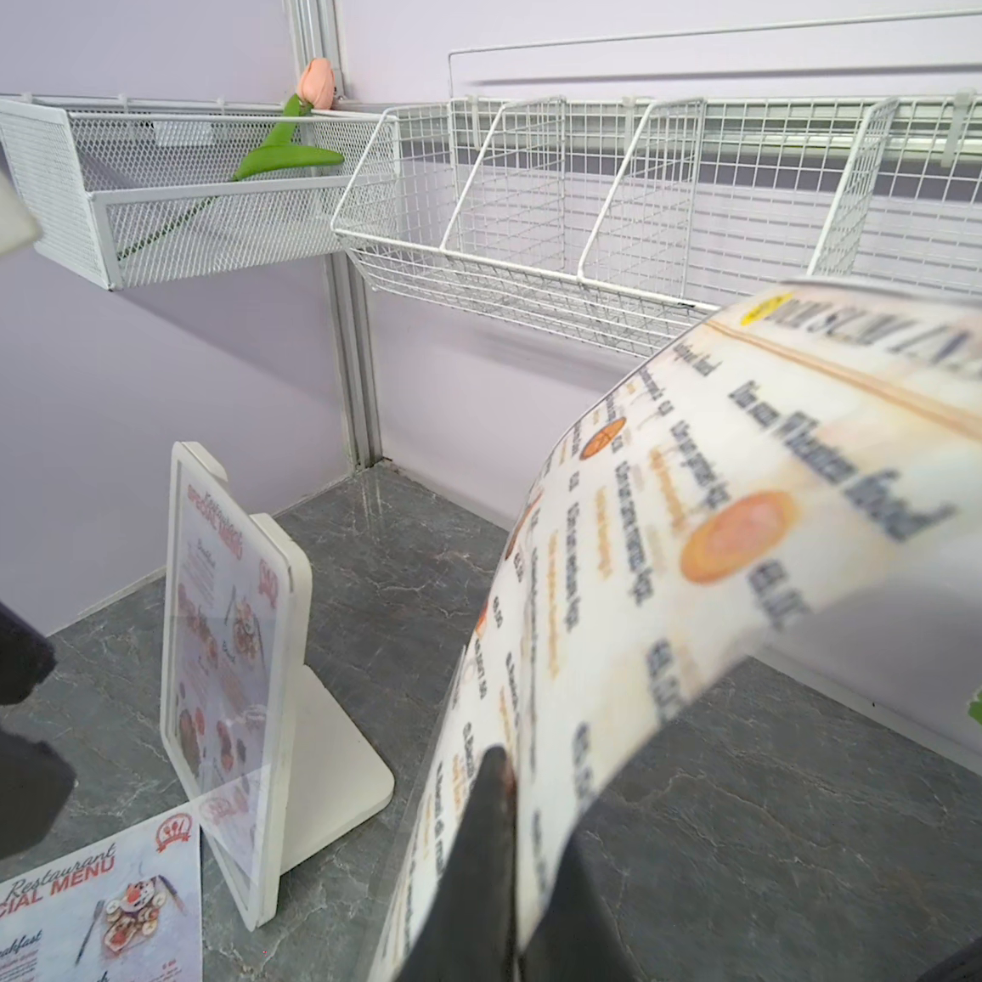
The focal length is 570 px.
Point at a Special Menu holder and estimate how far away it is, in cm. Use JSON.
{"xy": [280, 771], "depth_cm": 28.8}
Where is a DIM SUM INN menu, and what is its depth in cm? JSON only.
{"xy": [841, 420], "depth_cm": 6.8}
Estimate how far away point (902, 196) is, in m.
0.352
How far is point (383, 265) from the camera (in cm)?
47.5
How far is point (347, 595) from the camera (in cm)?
55.3
